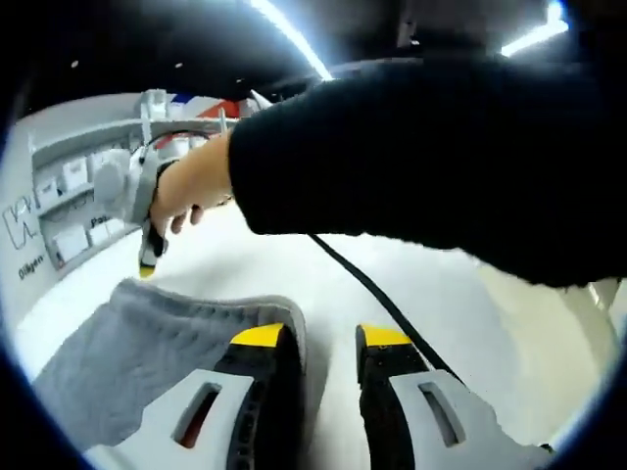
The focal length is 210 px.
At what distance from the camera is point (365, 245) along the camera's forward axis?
248 millimetres

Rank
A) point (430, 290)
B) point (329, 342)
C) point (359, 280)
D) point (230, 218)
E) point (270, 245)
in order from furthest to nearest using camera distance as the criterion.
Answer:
point (230, 218) → point (270, 245) → point (359, 280) → point (430, 290) → point (329, 342)

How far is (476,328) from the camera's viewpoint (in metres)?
0.101

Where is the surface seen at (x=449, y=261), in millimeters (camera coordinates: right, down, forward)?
(132, 28, 177)

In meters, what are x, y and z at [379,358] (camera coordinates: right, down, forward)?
(0.027, 0.053, 0.075)

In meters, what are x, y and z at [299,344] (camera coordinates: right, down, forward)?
(-0.010, 0.062, 0.105)

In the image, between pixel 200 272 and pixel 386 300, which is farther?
pixel 200 272

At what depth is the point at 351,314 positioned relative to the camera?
0.147 metres

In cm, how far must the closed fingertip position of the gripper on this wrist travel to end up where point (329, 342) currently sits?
2.5

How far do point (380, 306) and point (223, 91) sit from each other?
468.0 centimetres

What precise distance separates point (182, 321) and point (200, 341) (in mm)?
32

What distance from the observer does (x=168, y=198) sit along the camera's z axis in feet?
0.515

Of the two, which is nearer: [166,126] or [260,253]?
[260,253]

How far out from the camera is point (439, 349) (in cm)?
9.9

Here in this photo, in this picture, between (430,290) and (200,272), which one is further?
(200,272)

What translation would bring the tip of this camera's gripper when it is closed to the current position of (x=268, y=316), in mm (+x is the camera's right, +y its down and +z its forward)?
(-32, 9, 13)

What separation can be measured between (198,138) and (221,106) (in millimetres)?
1885

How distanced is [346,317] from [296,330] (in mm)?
47

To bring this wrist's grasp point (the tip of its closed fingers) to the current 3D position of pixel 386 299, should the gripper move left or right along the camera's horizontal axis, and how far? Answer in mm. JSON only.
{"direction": "right", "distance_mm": 58}

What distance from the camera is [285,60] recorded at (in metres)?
2.818

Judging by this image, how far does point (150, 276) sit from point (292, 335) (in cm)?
30.7

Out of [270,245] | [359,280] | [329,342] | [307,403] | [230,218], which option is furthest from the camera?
[230,218]

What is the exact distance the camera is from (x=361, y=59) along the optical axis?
128.30 inches

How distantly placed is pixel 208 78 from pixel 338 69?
2879mm

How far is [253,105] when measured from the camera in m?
4.068

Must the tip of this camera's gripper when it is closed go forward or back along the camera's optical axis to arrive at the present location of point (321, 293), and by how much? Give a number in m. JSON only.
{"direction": "forward", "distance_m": 0.055}

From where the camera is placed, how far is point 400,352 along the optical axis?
0.075 metres
